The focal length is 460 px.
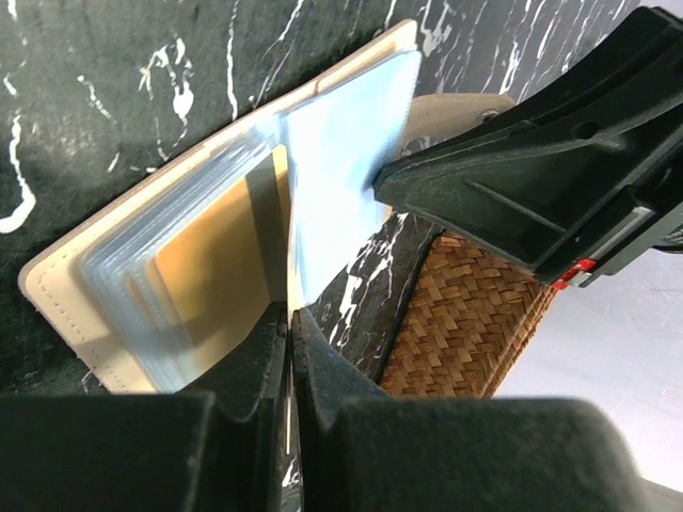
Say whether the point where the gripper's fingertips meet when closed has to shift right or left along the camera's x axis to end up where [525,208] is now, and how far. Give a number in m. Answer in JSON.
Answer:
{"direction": "right", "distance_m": 0.093}

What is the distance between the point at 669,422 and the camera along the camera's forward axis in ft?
2.31

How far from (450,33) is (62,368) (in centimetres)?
20.9

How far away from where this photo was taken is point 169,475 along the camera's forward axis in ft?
0.10

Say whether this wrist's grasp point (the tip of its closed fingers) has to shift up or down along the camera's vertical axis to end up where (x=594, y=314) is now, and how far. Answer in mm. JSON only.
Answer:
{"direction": "down", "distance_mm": 68}

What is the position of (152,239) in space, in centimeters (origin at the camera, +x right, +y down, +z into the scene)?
(-4.7, -0.4, 11.0)

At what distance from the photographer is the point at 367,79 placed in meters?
0.17

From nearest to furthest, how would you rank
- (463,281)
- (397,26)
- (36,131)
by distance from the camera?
(36,131) → (397,26) → (463,281)

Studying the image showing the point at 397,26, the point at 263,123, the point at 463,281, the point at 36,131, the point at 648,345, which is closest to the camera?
the point at 36,131

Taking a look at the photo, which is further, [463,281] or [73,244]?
[463,281]

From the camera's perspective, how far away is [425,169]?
0.638 ft

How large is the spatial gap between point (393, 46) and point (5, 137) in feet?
0.45

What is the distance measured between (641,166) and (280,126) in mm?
131

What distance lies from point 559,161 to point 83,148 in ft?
0.56

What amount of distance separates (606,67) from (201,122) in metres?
0.16

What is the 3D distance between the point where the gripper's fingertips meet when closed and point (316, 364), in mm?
55

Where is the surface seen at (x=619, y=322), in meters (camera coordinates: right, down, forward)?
(0.402, 0.097, 0.707)

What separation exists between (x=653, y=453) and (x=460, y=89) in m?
0.72

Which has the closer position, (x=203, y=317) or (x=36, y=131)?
(x=36, y=131)

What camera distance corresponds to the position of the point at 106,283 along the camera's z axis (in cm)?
10.4

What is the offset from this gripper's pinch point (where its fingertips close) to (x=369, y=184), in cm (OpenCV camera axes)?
(2.9, -5.1, 5.9)

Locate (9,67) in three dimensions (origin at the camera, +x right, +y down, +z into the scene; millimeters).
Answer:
(-61, -35, 78)

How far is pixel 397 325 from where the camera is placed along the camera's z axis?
0.38 m

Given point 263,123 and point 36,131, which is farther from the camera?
point 263,123

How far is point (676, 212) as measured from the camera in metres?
0.18

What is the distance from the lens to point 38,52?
0.08 meters

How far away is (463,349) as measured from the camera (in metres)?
0.35
